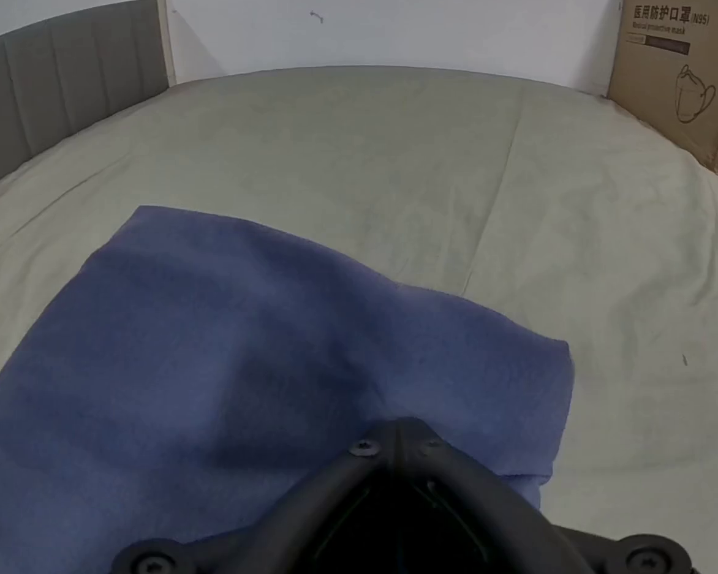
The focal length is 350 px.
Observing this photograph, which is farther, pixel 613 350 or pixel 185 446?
pixel 613 350

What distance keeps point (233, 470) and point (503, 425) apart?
9.9 cm

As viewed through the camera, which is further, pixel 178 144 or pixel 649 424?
pixel 178 144

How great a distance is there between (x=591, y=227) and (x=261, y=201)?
255 mm

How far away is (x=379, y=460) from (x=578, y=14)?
117.6 centimetres

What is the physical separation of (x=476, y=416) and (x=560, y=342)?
0.166ft

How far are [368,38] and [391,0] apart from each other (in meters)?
0.136

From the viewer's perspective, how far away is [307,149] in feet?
1.114

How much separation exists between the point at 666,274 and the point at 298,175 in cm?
30.2

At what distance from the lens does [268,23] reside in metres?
0.891

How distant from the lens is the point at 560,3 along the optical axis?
25.61 inches

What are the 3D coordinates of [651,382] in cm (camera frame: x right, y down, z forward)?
(13.8, 4.9, 12.3)

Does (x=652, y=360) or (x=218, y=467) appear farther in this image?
(x=652, y=360)

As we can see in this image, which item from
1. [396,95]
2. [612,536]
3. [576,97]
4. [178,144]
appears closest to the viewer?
[612,536]

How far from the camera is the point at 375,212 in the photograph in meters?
0.239

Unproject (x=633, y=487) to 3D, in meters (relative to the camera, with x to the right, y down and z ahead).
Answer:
(0.103, 0.081, 0.092)

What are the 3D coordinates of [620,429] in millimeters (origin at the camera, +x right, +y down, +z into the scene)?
(108, 62, 111)

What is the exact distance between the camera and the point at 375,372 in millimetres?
130

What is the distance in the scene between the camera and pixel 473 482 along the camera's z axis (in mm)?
68

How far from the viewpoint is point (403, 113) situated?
43.8cm

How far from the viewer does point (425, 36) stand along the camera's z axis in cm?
83.3

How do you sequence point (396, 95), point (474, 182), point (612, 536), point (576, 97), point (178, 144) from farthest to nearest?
point (576, 97), point (396, 95), point (178, 144), point (474, 182), point (612, 536)

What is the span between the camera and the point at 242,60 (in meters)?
0.991
